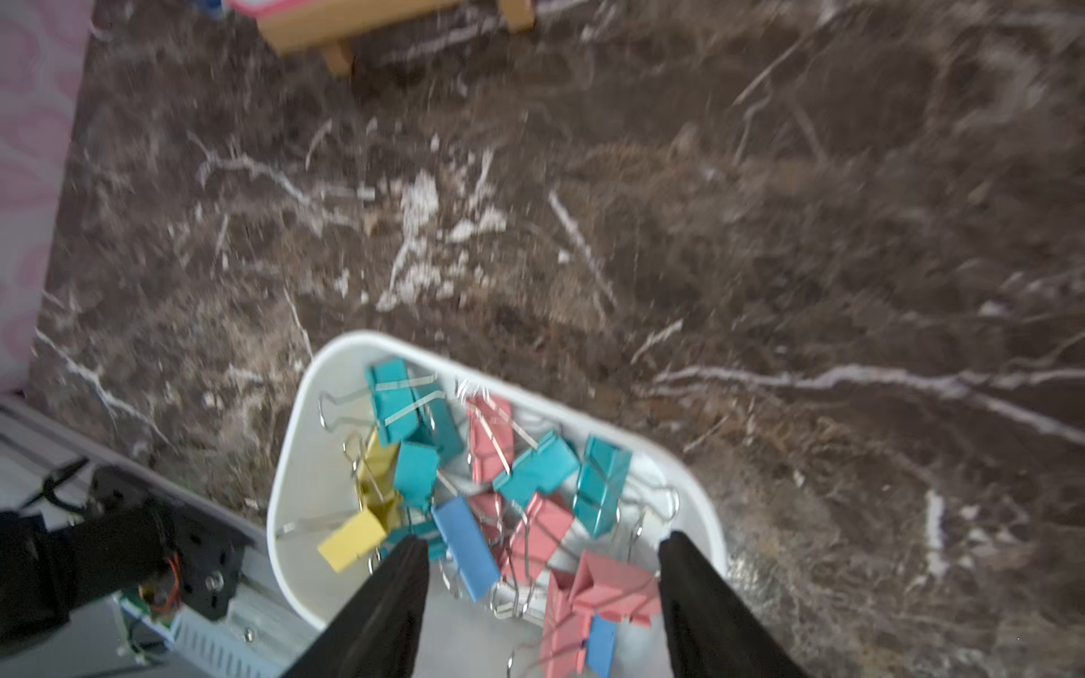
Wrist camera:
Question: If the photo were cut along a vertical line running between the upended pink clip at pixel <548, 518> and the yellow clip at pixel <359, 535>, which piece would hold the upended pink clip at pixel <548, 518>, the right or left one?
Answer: Right.

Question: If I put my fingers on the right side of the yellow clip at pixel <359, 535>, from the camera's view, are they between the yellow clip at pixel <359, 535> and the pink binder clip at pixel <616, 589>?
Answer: Yes.

